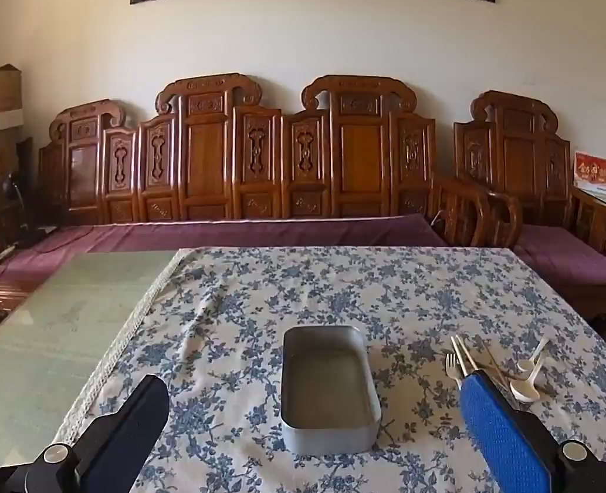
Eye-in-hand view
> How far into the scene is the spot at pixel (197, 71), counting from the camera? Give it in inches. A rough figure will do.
61in
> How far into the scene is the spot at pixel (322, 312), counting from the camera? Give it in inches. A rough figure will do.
27in
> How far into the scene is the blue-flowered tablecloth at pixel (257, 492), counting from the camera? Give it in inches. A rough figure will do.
13in
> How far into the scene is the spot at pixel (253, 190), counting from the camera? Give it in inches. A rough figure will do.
64in
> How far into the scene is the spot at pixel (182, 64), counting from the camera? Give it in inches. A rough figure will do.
60in
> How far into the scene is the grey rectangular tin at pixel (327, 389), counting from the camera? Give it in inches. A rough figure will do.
20in
